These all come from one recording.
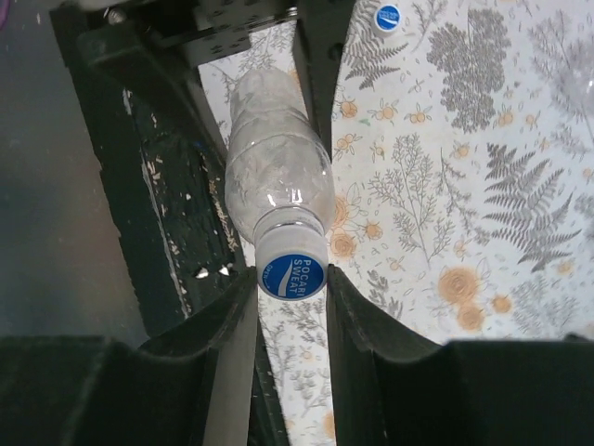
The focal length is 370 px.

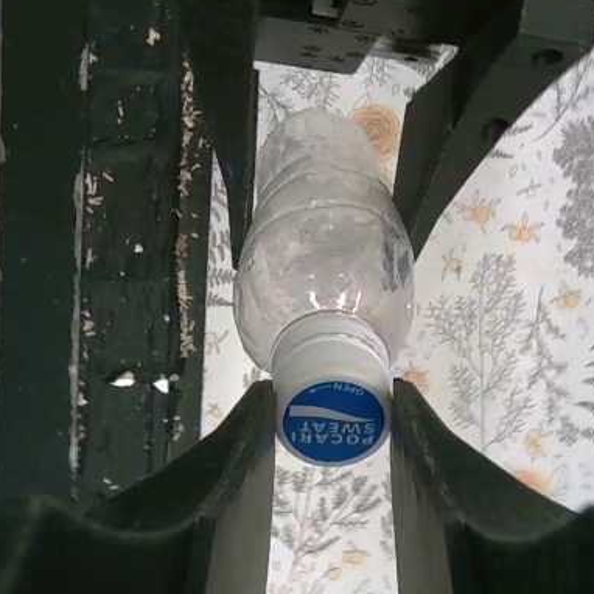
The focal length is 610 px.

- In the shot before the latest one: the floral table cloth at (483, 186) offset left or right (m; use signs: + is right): 0.210
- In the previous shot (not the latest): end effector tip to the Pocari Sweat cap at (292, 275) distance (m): 0.005
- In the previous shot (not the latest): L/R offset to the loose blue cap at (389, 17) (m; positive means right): 0.097
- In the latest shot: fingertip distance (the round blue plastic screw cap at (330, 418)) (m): 0.011
